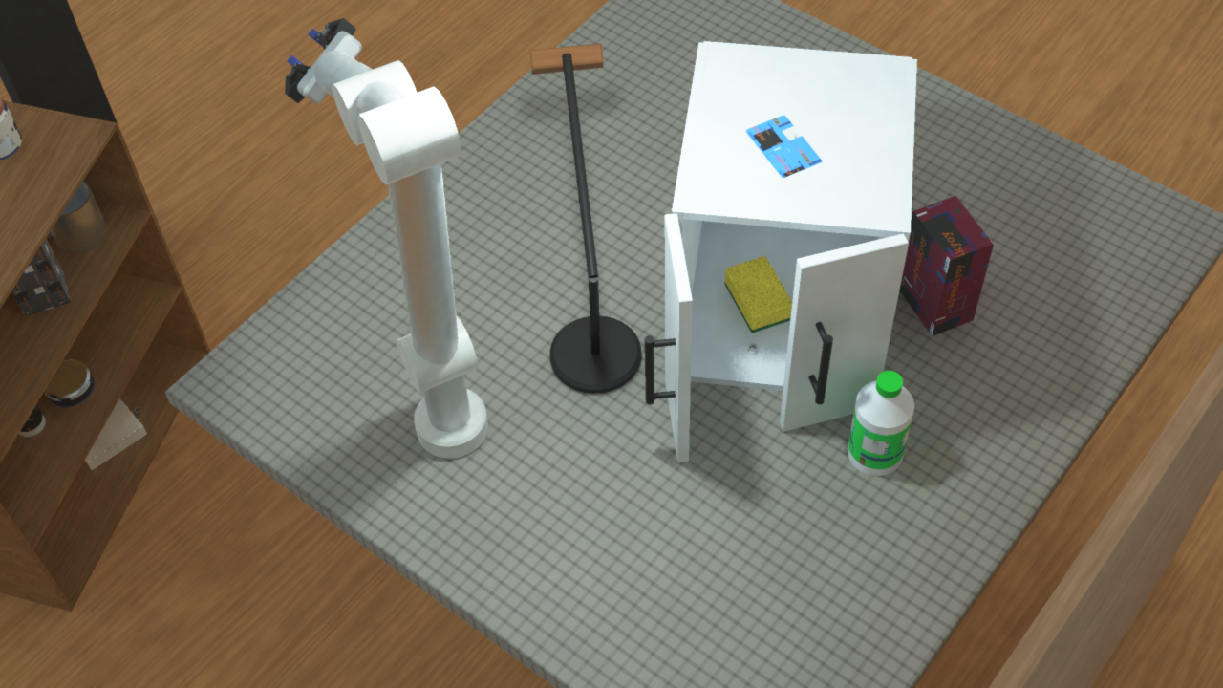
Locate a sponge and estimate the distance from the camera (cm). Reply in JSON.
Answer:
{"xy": [759, 294], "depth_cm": 200.3}

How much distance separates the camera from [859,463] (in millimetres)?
1883

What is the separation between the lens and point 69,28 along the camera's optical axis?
277.7cm

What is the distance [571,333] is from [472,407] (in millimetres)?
177

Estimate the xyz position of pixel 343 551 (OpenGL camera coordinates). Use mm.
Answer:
(-488, -379, -2791)

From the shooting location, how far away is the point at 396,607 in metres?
2.722

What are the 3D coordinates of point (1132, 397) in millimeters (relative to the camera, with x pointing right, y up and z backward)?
(1000, -104, -2939)

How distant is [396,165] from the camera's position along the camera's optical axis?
4.609 ft

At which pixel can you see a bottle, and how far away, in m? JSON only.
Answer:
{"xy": [881, 425], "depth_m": 1.801}

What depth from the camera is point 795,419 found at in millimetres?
1912

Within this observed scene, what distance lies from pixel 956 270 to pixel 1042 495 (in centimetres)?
29.5

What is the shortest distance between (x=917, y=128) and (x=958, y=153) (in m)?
0.073

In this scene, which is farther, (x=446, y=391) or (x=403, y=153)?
(x=446, y=391)

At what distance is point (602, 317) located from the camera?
202.3 centimetres

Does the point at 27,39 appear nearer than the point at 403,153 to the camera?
No

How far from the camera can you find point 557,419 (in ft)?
6.400

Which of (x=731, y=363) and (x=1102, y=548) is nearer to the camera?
(x=1102, y=548)

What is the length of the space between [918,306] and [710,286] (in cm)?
27.6

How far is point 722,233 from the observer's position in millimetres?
2111
